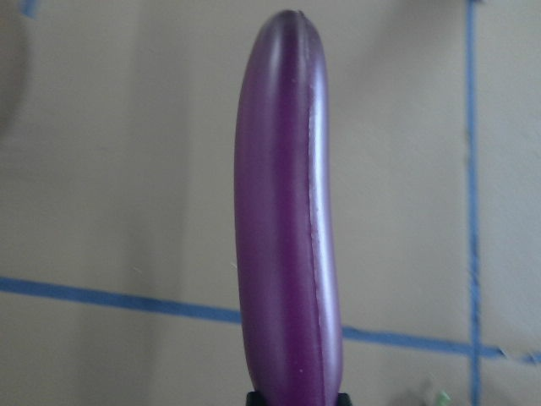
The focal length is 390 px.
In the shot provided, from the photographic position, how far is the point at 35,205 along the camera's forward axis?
291mm

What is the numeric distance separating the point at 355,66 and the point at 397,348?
9.99 inches

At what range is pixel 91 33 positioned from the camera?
12.75 inches

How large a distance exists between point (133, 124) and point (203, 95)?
0.205 ft

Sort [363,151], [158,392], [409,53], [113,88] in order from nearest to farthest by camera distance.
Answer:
[158,392] < [113,88] < [363,151] < [409,53]

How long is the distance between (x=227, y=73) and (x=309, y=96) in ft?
0.757

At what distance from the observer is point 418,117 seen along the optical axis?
0.371 m

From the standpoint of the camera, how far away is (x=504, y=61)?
0.406 m

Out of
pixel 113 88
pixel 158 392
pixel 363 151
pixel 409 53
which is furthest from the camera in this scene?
pixel 409 53

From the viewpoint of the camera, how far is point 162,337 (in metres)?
0.291

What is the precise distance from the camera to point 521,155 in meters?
0.387

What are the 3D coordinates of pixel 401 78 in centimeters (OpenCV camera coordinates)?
(12.5, -12.2, 37.6)

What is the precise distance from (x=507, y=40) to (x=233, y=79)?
298 millimetres

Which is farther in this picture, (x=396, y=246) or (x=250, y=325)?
(x=396, y=246)

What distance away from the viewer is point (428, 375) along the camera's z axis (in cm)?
32.5

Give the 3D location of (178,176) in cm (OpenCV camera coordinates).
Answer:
(-7.4, -2.3, 31.6)

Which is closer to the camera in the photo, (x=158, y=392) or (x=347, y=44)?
(x=158, y=392)

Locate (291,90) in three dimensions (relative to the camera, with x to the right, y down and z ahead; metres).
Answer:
(0.007, -0.038, 0.129)

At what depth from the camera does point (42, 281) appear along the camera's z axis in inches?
11.11

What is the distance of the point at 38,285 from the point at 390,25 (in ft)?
1.253

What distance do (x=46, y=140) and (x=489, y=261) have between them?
15.25 inches

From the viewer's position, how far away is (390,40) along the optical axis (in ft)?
1.253

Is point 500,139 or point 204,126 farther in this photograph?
point 500,139
